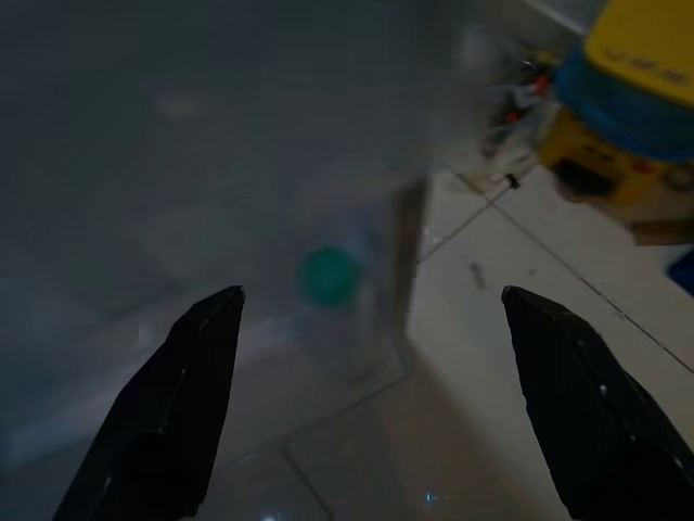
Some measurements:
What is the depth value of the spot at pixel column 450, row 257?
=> 87.1 cm
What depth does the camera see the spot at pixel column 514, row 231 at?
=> 88.3 cm
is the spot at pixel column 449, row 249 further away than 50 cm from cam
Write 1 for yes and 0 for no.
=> 1
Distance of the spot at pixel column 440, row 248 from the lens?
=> 88.1 cm
